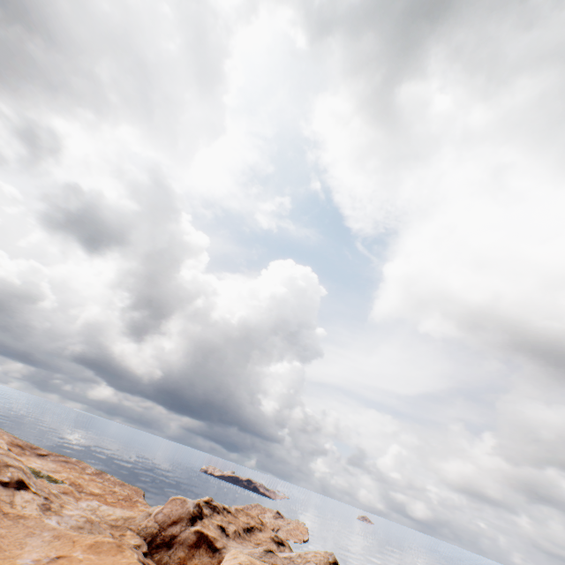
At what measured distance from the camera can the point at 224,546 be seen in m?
32.1

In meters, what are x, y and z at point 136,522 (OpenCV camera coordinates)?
(-18.75, 30.76, 36.25)

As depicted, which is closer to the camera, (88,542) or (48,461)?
(88,542)

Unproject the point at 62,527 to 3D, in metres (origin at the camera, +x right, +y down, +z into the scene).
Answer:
(-19.24, 21.40, 24.67)

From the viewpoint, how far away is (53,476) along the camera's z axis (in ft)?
133

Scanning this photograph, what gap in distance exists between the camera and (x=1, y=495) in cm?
2412

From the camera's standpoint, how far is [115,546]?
23.3m

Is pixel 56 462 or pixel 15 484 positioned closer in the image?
pixel 15 484

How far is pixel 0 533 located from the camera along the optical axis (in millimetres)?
20312

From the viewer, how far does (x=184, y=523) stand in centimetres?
3425

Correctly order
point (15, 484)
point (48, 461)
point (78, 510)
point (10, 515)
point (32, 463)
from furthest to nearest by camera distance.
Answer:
point (48, 461) > point (32, 463) > point (78, 510) > point (15, 484) > point (10, 515)

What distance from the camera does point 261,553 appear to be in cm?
3158

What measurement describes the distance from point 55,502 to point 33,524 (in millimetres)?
5917

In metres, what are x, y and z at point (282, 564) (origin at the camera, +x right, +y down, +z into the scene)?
(-0.05, 30.48, 30.53)

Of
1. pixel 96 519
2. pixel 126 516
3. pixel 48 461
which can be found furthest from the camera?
pixel 48 461

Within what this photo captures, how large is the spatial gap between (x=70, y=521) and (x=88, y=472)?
24.4m

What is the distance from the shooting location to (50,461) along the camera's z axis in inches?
1756

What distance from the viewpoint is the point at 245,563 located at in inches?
1002

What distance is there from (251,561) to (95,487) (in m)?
30.9

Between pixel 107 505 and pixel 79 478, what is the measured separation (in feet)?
23.1

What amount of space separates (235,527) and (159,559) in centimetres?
1115

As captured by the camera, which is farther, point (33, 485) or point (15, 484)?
point (33, 485)

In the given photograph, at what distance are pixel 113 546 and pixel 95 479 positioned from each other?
29.3 metres
